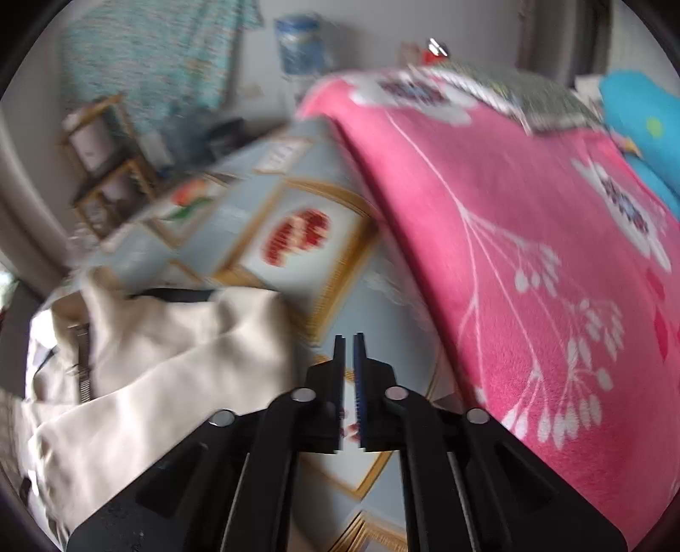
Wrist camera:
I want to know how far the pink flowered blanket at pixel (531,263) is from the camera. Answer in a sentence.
From where the picture was taken, the pink flowered blanket at pixel (531,263) is about 18.9 cm away.
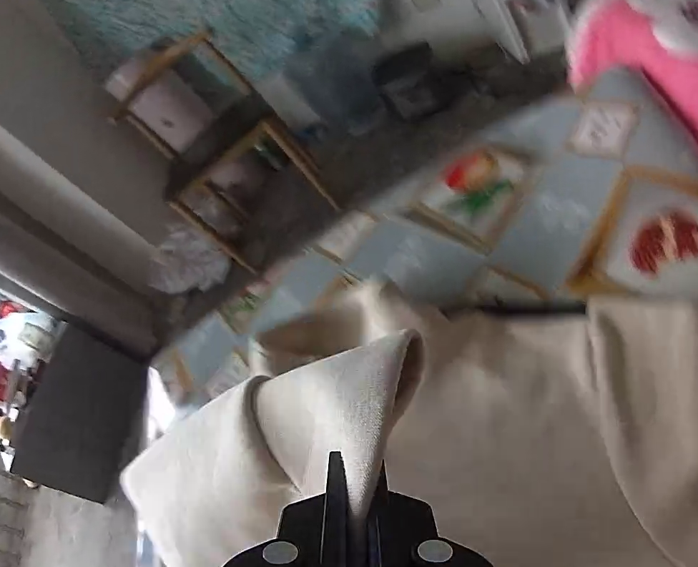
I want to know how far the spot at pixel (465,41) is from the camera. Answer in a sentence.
From where the picture was taken, the spot at pixel (465,41) is about 154.2 cm away.
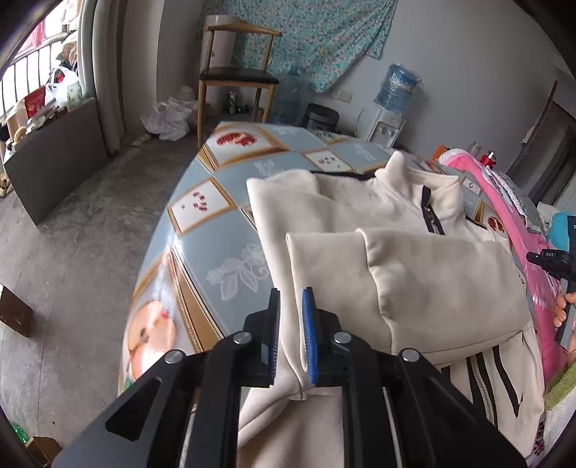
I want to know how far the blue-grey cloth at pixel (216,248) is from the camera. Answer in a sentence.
From where the picture was taken, the blue-grey cloth at pixel (216,248) is about 18.6 cm away.
